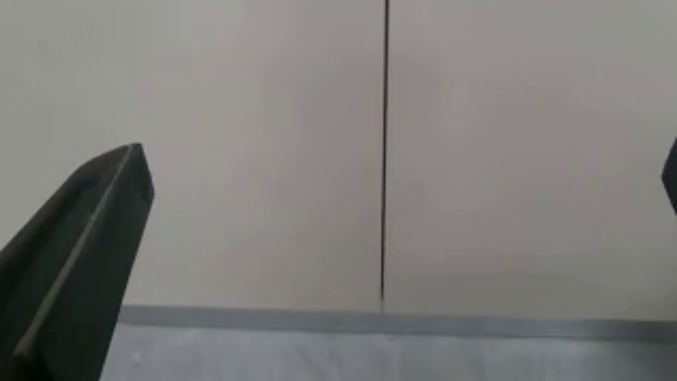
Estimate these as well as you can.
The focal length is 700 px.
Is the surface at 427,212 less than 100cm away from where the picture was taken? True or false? True.
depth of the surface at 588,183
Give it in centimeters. 62.5cm.
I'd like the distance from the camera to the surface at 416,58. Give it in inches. 21.6in.
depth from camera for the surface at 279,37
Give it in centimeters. 54.4cm.
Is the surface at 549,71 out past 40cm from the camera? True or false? True.
